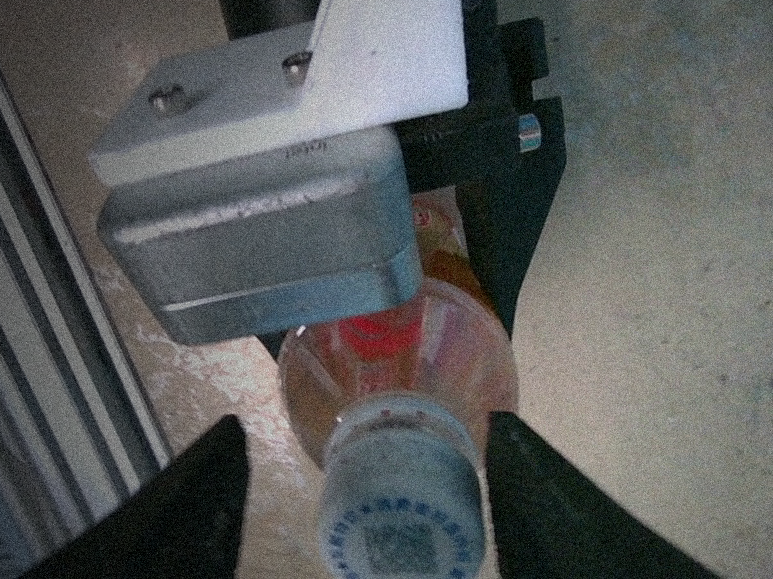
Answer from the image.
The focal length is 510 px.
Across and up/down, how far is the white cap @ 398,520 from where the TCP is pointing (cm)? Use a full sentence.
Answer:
For a straight-on approach to the white cap @ 398,520, shift the end effector 0.5 cm right and 0.7 cm down.
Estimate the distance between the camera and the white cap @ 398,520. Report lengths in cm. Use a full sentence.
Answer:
In camera coordinates, the white cap @ 398,520 has a depth of 8.9 cm.
